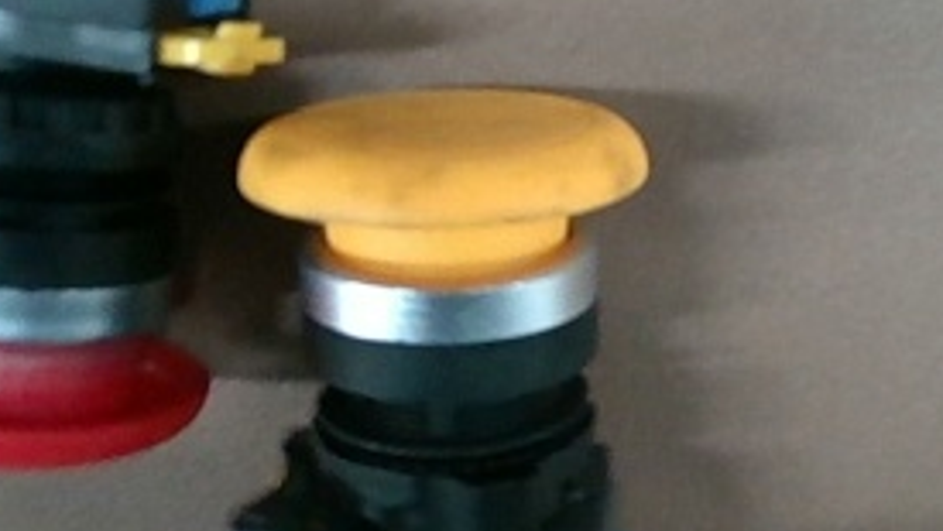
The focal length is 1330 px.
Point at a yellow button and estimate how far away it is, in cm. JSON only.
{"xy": [440, 186], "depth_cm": 11.7}
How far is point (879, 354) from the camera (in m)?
0.149
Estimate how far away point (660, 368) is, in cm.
15.2
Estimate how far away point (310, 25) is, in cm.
14.9
